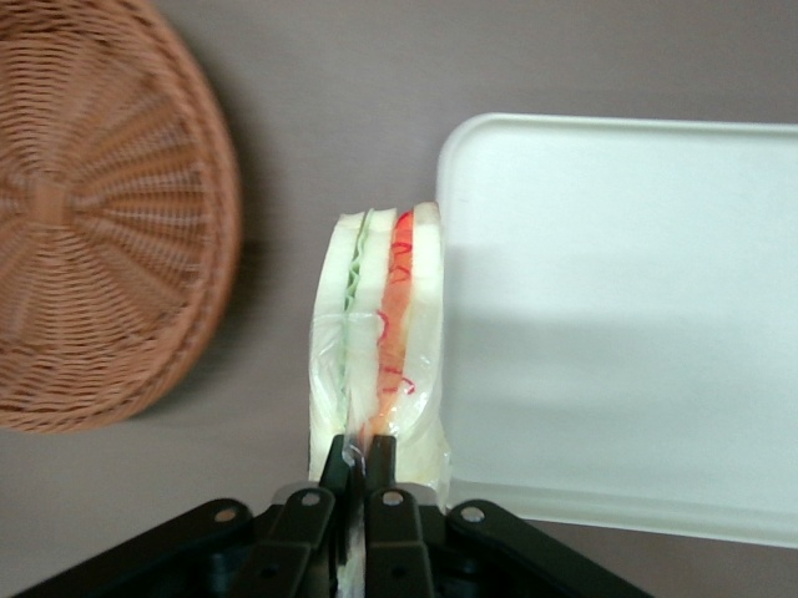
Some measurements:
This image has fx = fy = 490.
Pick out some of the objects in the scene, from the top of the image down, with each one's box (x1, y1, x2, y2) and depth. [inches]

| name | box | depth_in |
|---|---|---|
| brown wicker basket | [0, 0, 241, 432] | 12.6 |
| white plastic tray | [439, 115, 798, 547] | 12.2 |

